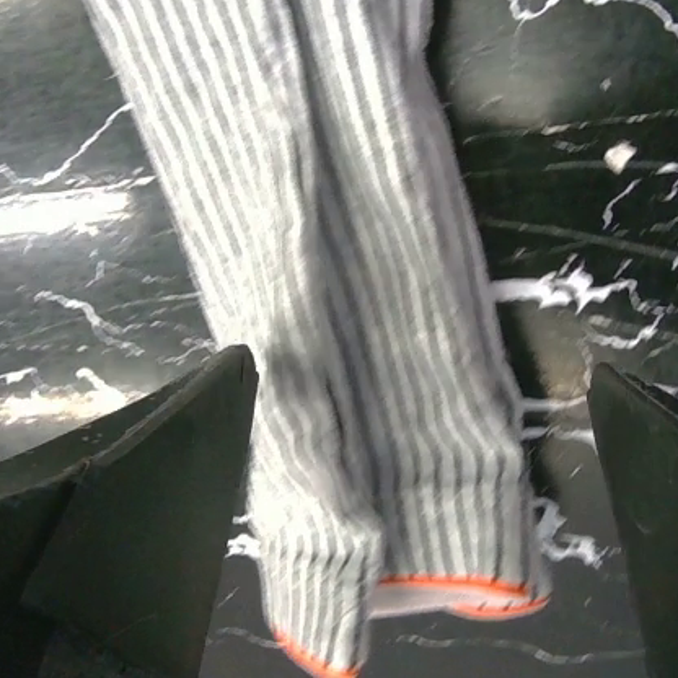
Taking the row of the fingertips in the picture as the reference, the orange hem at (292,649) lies below it.
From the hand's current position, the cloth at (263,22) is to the left.
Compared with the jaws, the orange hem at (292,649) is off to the left.
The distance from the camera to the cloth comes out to 6 inches.
